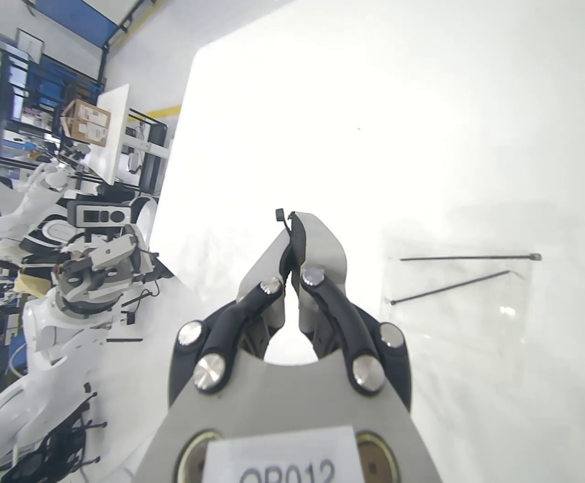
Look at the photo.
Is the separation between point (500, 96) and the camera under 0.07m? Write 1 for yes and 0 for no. 0
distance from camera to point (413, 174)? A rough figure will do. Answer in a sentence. Judging by eye, point (413, 174) is 0.22m from the camera.
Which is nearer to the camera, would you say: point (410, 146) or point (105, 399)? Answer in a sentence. Point (410, 146) and point (105, 399) differ in depth, and the closer of them is point (410, 146).
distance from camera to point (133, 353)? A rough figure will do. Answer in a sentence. The picture puts point (133, 353) at a depth of 2.27m.
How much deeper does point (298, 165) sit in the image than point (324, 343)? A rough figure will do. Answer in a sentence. The depth offset of point (298, 165) relative to point (324, 343) is 0.23m.
